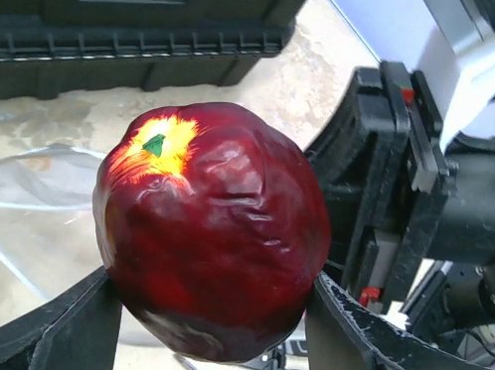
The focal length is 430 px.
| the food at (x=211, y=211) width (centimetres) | 6.9 |
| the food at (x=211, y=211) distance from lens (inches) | 4.1 |
